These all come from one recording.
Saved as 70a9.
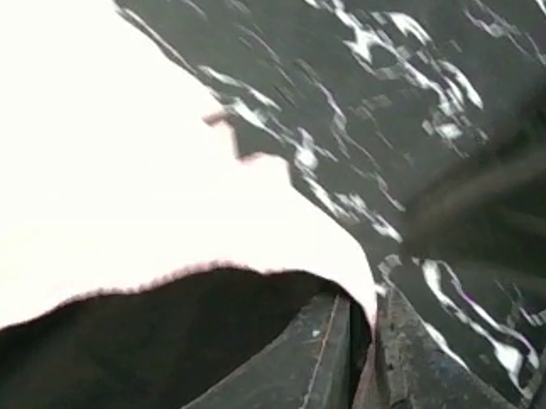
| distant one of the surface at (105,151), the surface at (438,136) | the surface at (438,136) |
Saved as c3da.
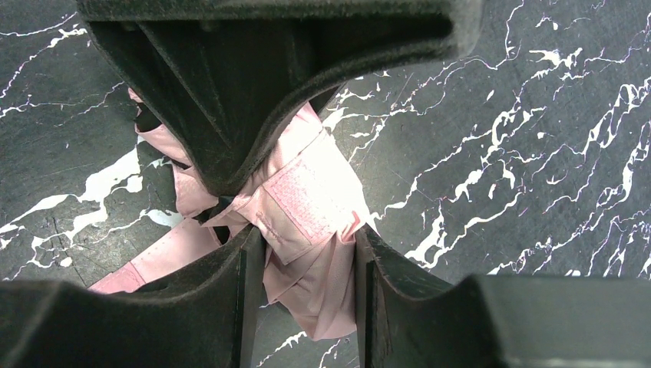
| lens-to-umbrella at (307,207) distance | 4.8 inches |
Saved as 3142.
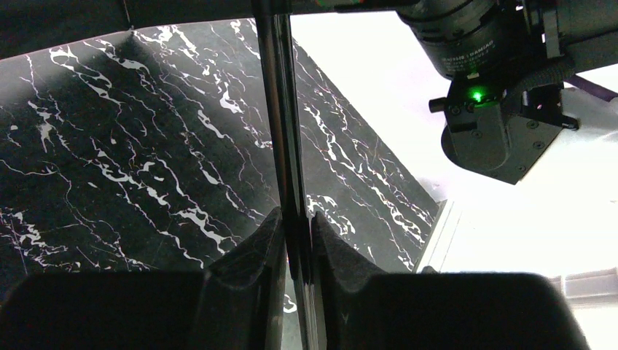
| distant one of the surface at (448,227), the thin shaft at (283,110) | the surface at (448,227) |
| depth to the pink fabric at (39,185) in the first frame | 9.9 inches |
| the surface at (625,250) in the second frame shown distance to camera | 11.9 inches |
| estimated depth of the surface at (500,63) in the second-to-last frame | 9.5 inches |
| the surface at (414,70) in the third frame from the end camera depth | 17.6 inches |
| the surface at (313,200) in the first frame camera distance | 16.0 inches |
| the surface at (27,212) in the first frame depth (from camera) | 9.7 inches |
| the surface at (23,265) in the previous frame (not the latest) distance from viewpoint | 5.5 inches |
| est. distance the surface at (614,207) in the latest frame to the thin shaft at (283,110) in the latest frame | 27.3 inches |
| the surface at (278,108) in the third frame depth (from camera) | 4.0 inches |
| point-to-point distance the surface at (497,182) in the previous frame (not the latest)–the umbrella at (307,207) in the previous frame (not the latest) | 7.0 inches |
